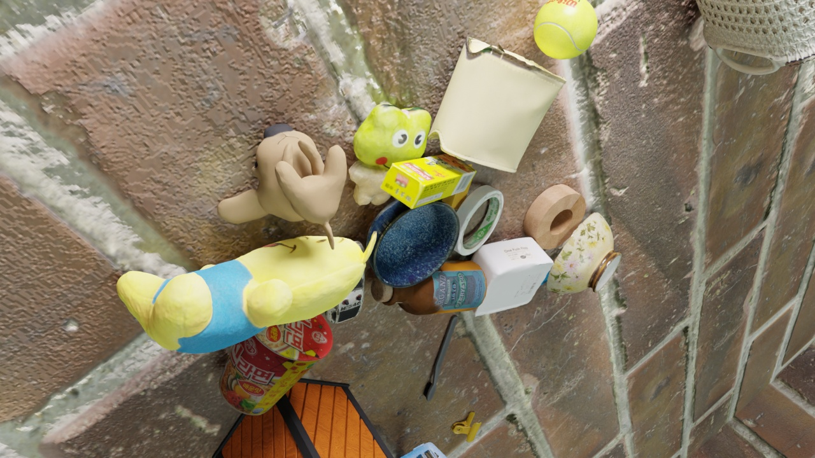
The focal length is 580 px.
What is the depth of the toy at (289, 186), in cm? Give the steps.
Endpoints: (217, 206), (333, 235)
Actual size: about 10.8 cm
Size in the image = sqrt((333 - 217)^2 + (235 - 206)^2) = 120 px
Distance from the camera = focal length * actual size / size in the image = 580 * 10.8 / 120 = 52.2 cm
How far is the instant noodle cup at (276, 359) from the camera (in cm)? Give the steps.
Endpoints: (230, 405), (322, 315)
Actual size: about 14.0 cm
Size in the image = sqrt((322 - 230)^2 + (405 - 315)^2) = 129 px
Distance from the camera = focal length * actual size / size in the image = 580 * 14.0 / 129 = 62.9 cm
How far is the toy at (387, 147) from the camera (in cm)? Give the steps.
Endpoints: (380, 103), (379, 205)
Actual size: about 10.4 cm
Size in the image = sqrt((380 - 379)^2 + (205 - 103)^2) = 102 px
Distance from the camera = focal length * actual size / size in the image = 580 * 10.4 / 102 = 59.1 cm
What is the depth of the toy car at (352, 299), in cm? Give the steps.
Endpoints: (364, 279), (326, 318)
Actual size: about 6.3 cm
Size in the image = sqrt((364 - 326)^2 + (318 - 279)^2) = 54 px
Distance from the camera = focal length * actual size / size in the image = 580 * 6.3 / 54 = 67.7 cm
